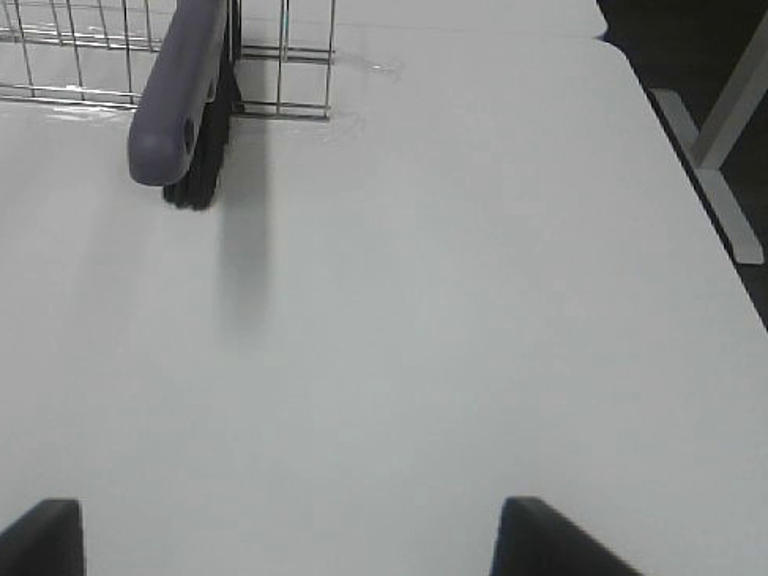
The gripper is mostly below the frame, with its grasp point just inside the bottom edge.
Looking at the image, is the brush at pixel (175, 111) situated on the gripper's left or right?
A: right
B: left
B

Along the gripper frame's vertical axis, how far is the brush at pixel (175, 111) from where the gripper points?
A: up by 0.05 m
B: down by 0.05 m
A

